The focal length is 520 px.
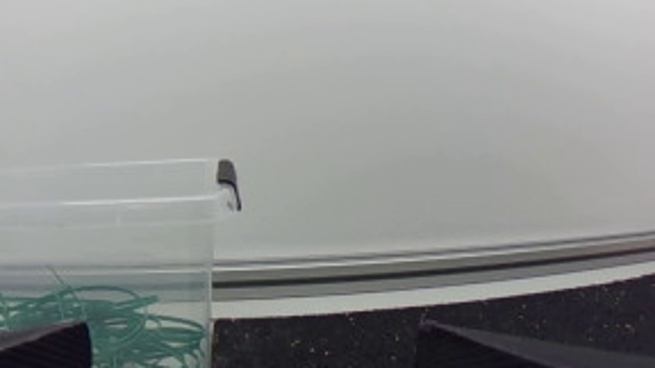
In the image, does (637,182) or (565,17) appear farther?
(637,182)

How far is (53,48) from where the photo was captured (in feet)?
1.777

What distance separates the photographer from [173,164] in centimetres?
47.4

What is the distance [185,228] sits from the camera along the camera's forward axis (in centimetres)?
31.2

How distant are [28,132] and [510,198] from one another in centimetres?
64.3

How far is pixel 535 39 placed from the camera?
0.662 metres

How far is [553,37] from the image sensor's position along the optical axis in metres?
0.667

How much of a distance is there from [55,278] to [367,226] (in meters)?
0.423

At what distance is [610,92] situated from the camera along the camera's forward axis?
702 millimetres

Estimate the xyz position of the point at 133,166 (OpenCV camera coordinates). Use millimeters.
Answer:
(-185, -17, 468)

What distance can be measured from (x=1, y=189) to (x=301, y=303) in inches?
14.01

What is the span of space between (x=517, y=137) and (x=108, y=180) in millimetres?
525

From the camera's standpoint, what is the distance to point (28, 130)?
55.3cm

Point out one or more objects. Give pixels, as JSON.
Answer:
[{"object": "transparent bin", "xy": [69, 253]}]

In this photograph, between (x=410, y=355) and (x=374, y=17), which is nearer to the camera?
(x=410, y=355)

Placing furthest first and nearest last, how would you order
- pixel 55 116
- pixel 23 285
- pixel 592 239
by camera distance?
1. pixel 592 239
2. pixel 55 116
3. pixel 23 285

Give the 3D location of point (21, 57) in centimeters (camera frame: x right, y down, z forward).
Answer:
(-36.6, -15.9, 53.5)

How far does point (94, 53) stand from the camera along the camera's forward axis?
0.554m
